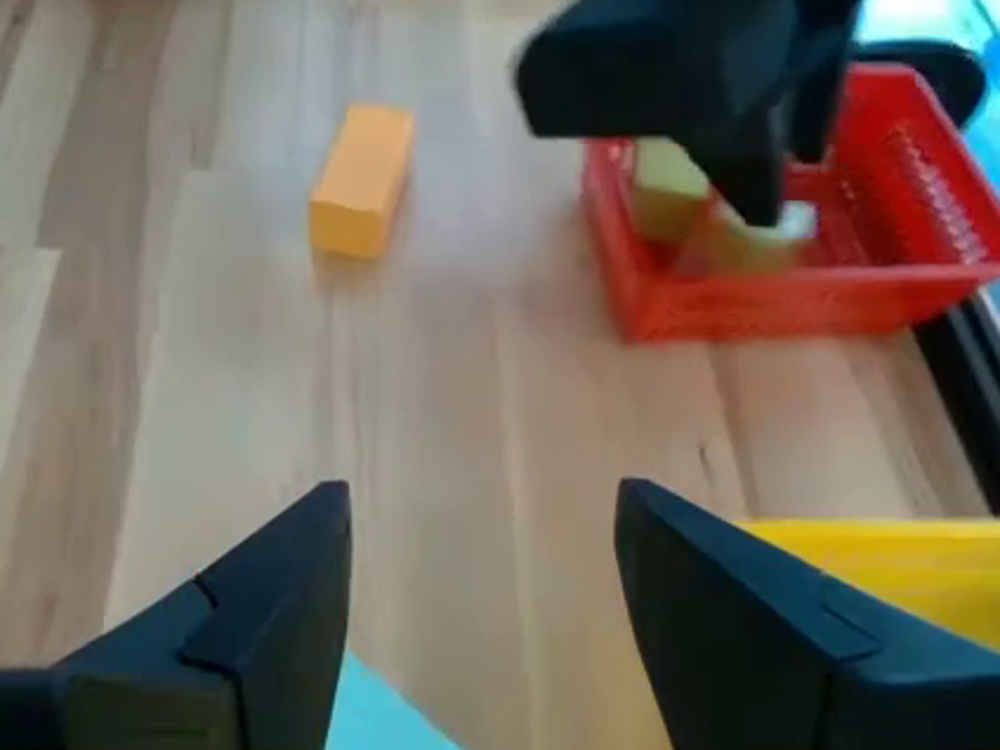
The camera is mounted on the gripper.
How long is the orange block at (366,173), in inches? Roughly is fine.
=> 3
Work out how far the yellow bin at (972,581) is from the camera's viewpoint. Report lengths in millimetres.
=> 251
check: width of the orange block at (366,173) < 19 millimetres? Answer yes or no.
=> no
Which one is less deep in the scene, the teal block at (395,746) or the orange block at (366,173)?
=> teal block
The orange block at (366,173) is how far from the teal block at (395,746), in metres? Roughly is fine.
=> 0.21
